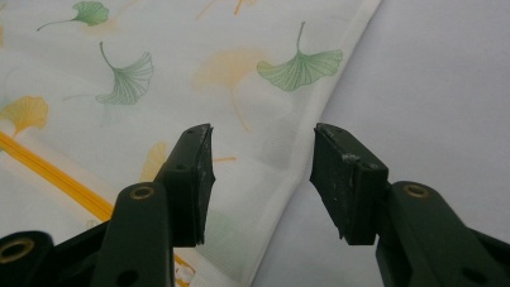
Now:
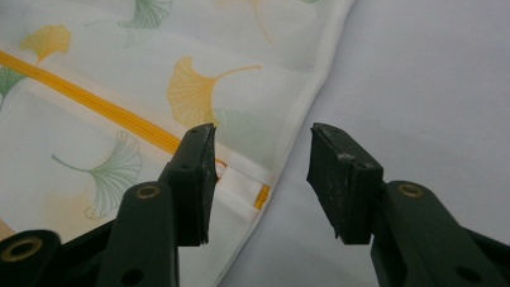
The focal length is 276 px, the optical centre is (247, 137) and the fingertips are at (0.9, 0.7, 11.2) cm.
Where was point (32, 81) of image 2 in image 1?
[7, 156]
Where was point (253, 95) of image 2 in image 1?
[227, 191]
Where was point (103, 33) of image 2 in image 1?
[80, 108]
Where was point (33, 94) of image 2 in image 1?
[7, 171]
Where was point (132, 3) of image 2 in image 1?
[111, 77]
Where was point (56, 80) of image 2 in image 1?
[31, 157]
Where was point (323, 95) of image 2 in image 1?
[298, 195]
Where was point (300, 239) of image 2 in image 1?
out of view
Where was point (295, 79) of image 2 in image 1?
[270, 176]
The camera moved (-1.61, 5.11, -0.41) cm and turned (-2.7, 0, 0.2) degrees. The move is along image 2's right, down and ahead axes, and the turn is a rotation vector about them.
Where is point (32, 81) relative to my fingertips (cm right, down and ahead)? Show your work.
In image 1: (7, 156)
Lens distortion: small
With the camera's turn undone = (7, 156) rotated by (2.7, 0, -0.2) degrees = (8, 144)
Parallax in y = 144 − 81 = 63 px
Pixels from centre = 144 − 137 = 7 px
Depth = (focal length × move down − pixels from centre × move ahead) / parallax = (276 × 5.11 − 7 × (-0.41)) / 63 = (1410.36 − (-2.87)) / 63 = 1413.23 / 63 = 22.4 cm
Right of the camera ≈ -17.7 cm
Down from the camera ≈ -4.6 cm
From the fingertips = (right, down, depth) − fingertips = (-17.7, -4.6, 22.4) − (0.9, 0.7, 11.2) = (-18.6, -5.3, 11.2) cm
Between the fingers? no
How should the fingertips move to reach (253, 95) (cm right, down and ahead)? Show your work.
In image 1: (227, 191)
Lens distortion: small
With the camera's turn undone = (227, 191) rotated by (2.7, 0, -0.2) degrees = (227, 178)
Parallax in y = 178 − 95 = 83 px
Pixels from centre = 178 − 137 = 41 px
Depth = (focal length × move down − pixels from centre × move ahead) / parallax = (276 × 5.11 − 41 × (-0.41)) / 83 = (1410.36 − (-16.81)) / 83 = 1427.17 / 83 = 17.2 cm
Right of the camera = (x − centre x) × depth / focal length = (253 − 247) × 17.2 / 276 = 0.4 cm
Down from the camera = (y − centre y) × depth / focal length = (95 − 137) × 17.2 / 276 = -2.6 cm
From the fingertips = (right, down, depth) − fingertips = (0.4, -2.6, 17.2) − (0.9, 0.7, 11.2) = (-0.5, -3.3, 6.0) cm
Between the fingers? no
